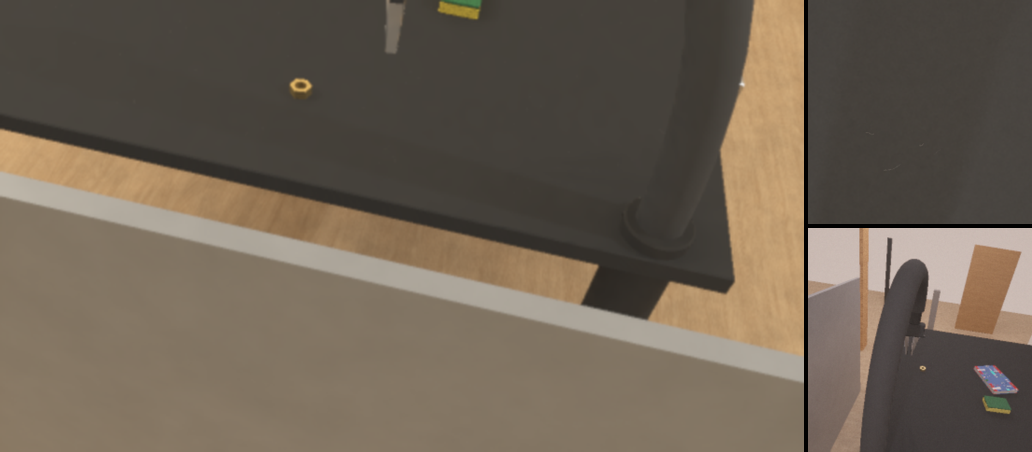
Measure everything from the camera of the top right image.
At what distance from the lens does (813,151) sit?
0.277m

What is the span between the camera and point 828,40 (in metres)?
0.264

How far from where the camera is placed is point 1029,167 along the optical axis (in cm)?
27.3

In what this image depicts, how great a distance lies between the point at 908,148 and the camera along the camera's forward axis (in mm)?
274

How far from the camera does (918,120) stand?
27.1cm

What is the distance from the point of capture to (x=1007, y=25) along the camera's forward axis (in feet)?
0.847

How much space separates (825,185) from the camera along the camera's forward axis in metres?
0.281
